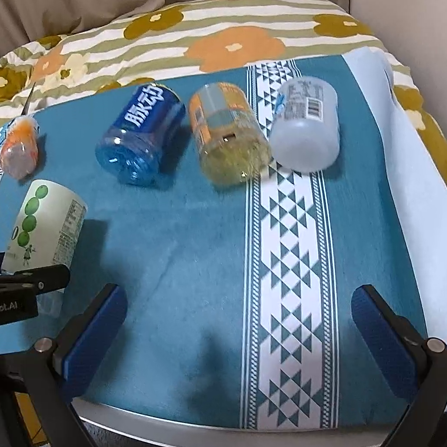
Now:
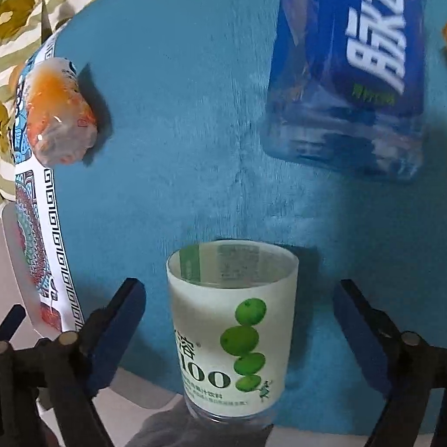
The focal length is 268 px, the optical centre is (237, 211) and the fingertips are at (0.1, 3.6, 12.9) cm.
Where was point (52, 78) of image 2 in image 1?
[27, 125]
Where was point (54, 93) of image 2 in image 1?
[26, 132]
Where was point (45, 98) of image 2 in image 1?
[20, 132]
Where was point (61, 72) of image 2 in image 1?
[33, 125]
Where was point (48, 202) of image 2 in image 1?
out of view
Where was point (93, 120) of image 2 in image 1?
[36, 159]
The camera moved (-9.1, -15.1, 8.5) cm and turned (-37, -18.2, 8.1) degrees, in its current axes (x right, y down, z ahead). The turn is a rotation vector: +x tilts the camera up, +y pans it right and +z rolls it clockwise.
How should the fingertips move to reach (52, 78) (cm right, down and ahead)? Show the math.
In image 1: (27, 125)
Lens distortion: too large to triangulate
Estimated depth ≈ 15.6 cm
Right of the camera ≈ -14.8 cm
Down from the camera ≈ -10.6 cm
From the fingertips = (right, down, depth) - fingertips = (-14.8, -10.6, 15.6) - (0.1, 3.6, 12.9) = (-14.9, -14.2, 2.7) cm
Between the fingers? no
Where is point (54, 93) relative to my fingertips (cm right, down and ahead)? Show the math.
In image 1: (26, 132)
Lens distortion: too large to triangulate
Estimated depth ≈ 15.3 cm
Right of the camera ≈ -13.8 cm
Down from the camera ≈ -8.9 cm
From the fingertips = (right, down, depth) - fingertips = (-13.8, -8.9, 15.3) - (0.1, 3.6, 12.9) = (-13.9, -12.5, 2.4) cm
Between the fingers? no
